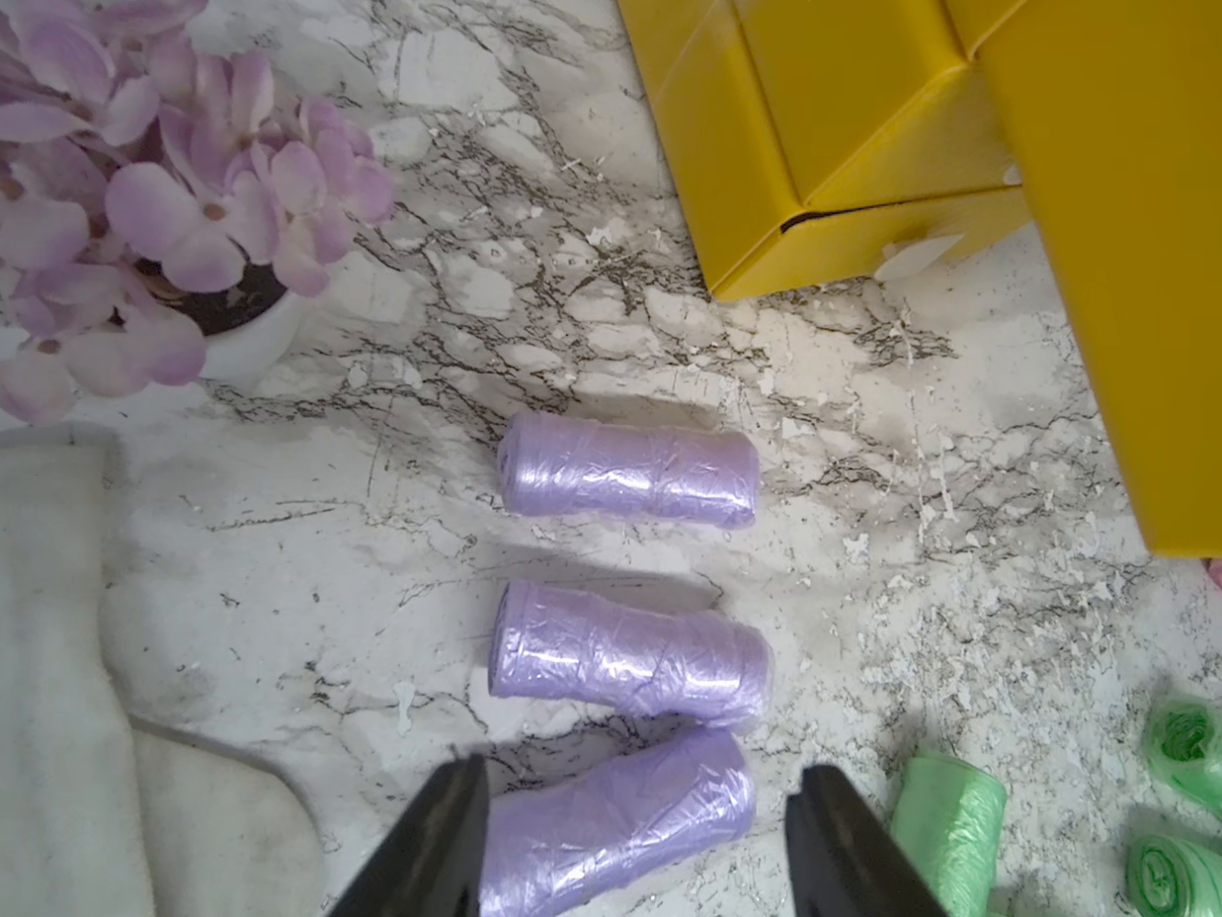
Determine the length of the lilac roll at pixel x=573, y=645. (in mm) 100
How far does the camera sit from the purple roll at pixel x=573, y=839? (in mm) 211
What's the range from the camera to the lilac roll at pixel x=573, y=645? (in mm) 223
